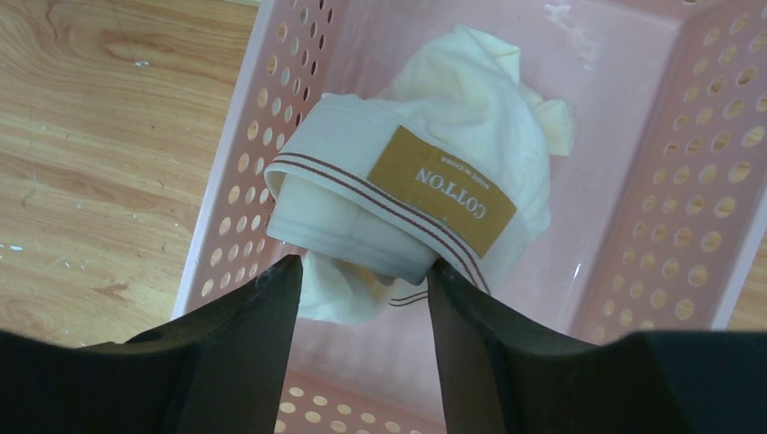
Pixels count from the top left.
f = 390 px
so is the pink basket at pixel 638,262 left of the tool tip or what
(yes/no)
No.
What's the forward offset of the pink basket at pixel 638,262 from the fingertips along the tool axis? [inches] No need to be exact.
1 inch.
